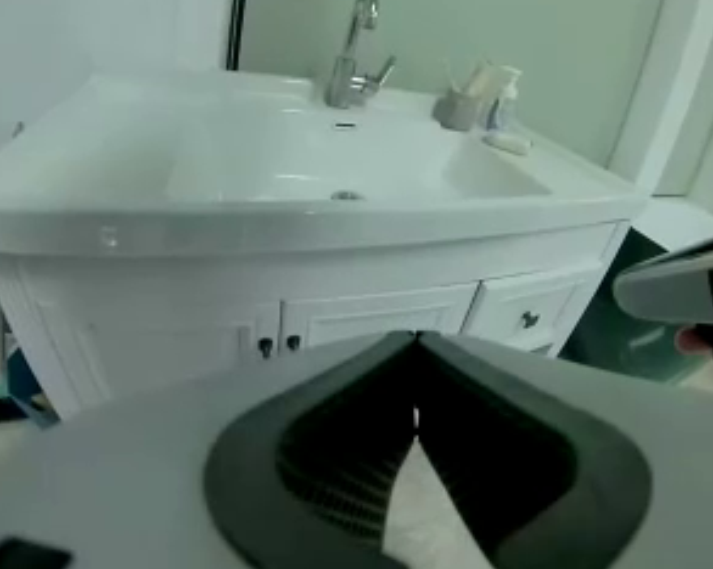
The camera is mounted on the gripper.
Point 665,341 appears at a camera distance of 94.4 cm.
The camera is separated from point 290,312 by 47.5 cm.
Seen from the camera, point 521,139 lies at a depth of 70.9 cm.
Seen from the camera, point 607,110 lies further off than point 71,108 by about 68.4 cm.
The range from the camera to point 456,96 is 73.4 cm.
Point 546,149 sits 74.7 cm from the camera.
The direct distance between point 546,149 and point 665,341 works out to 74.8 cm.
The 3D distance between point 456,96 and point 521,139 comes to 18.5 cm.
